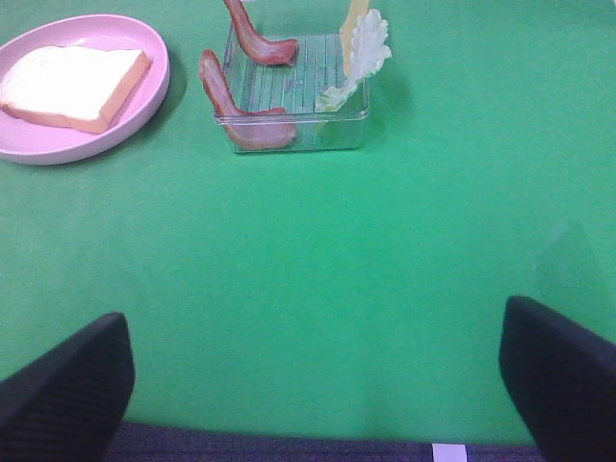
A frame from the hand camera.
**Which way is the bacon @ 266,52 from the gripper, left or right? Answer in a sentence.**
I'm going with left.

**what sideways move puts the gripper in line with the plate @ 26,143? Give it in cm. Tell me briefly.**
Something like 26.0 cm to the left.

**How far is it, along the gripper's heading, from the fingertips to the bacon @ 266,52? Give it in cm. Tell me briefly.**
43.6 cm in the pointing direction.

